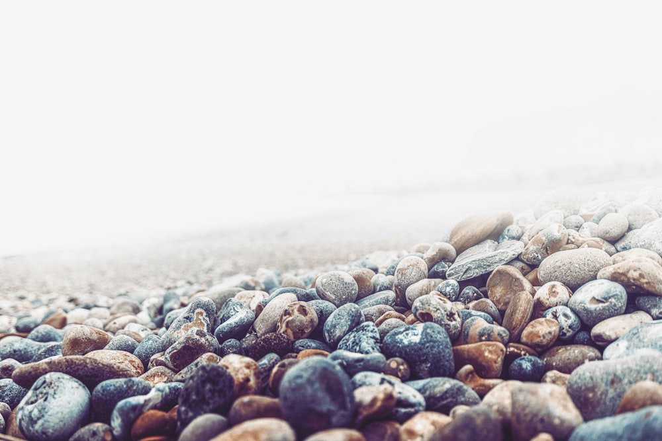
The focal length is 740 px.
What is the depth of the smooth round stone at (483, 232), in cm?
73.7
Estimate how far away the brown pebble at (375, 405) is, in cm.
51.3
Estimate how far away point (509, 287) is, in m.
0.657
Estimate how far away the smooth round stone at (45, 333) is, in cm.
80.2
